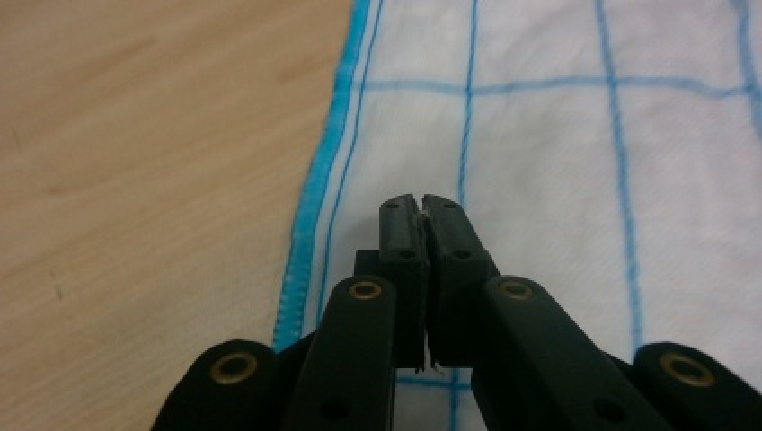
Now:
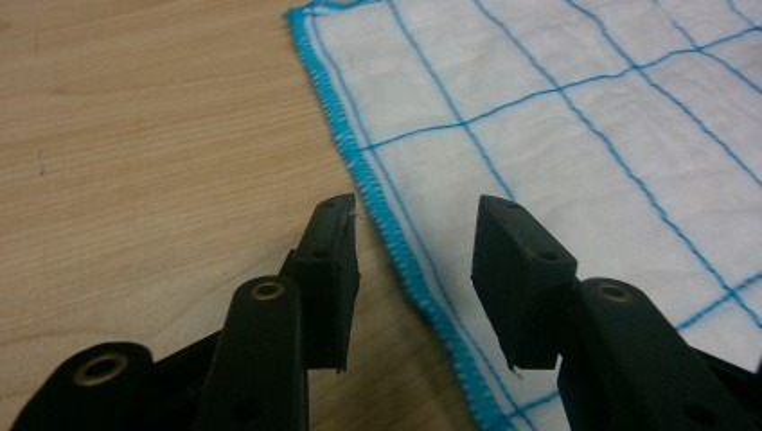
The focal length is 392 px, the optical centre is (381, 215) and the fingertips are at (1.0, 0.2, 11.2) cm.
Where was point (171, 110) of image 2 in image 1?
[175, 188]
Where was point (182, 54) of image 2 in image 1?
[171, 114]
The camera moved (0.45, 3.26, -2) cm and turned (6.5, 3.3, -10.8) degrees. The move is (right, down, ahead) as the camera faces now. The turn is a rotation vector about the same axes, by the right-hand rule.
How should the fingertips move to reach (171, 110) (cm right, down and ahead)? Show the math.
In image 1: (175, 188)
Lens distortion: small
Corrected for the turn = (175, 188) rotated by (-6.5, -3.3, 10.8) degrees = (152, 191)
Disparity in y = 191 - 110 = 81 px
Pixels from centre = 191 - 215 = -24 px
Depth = (focal length * move down - pixels from centre * move ahead) / disparity = (392 * 3.26 - (-24) * (-2)) / 81 = (1277.92 - 48) / 81 = 1229.92 / 81 = 15.2 cm
Right of the camera = (x - centre x) * depth / focal length = (171 - 381) * 15.2 / 392 = -8.1 cm
Down from the camera = (y - centre y) * depth / focal length = (110 - 215) * 15.2 / 392 = -4.1 cm
Offset = (right, down, depth) - fingertips = (-8.1, -4.1, 15.2) - (1.0, 0.2, 11.2) = (-9.1, -4.3, 4.0) cm
Between the fingers? no
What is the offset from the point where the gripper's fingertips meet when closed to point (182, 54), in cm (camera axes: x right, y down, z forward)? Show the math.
In image 1: (171, 114)
Lens distortion: small
Corrected for the turn = (171, 114) rotated by (-6.5, -3.3, 10.8) degrees = (166, 118)
Disparity in y = 118 - 54 = 64 px
Pixels from centre = 118 - 215 = -97 px
Depth = (focal length * move down - pixels from centre * move ahead) / disparity = (392 * 3.26 - (-97) * (-2)) / 64 = (1277.92 - 194) / 64 = 1083.92 / 64 = 16.9 cm
Right of the camera = (x - centre x) * depth / focal length = (182 - 381) * 16.9 / 392 = -8.6 cm
Down from the camera = (y - centre y) * depth / focal length = (54 - 215) * 16.9 / 392 = -6.9 cm
Offset = (right, down, depth) - fingertips = (-8.6, -6.9, 16.9) - (1.0, 0.2, 11.2) = (-9.6, -7.1, 5.7) cm
Between the fingers? no
